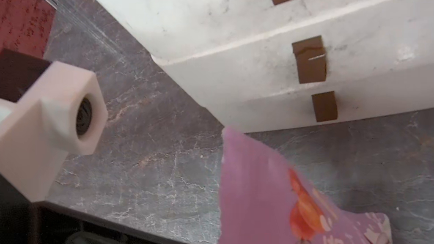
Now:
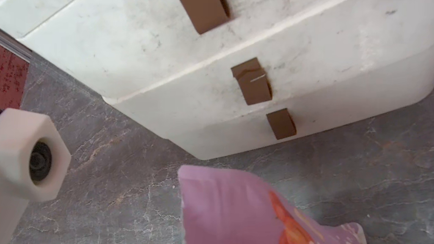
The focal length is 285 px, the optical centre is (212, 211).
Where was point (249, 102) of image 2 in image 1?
[301, 80]
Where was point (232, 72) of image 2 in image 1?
[292, 47]
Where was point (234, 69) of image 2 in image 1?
[295, 45]
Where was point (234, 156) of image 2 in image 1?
[267, 133]
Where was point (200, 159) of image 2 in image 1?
[232, 132]
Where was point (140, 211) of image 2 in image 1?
[164, 176]
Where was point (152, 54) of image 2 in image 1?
[217, 19]
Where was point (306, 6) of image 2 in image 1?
out of view
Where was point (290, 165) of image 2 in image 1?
[324, 149]
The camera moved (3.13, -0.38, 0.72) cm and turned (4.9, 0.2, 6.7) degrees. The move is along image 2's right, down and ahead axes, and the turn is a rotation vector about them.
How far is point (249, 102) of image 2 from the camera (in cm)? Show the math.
Match in image 1: (301, 80)
Lens distortion: small, but non-square pixels can throw off triangulation
Depth ≈ 23.4 cm
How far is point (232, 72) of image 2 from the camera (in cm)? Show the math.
Match in image 1: (292, 47)
Lens distortion: small, but non-square pixels can throw off triangulation
Depth ≈ 21.3 cm
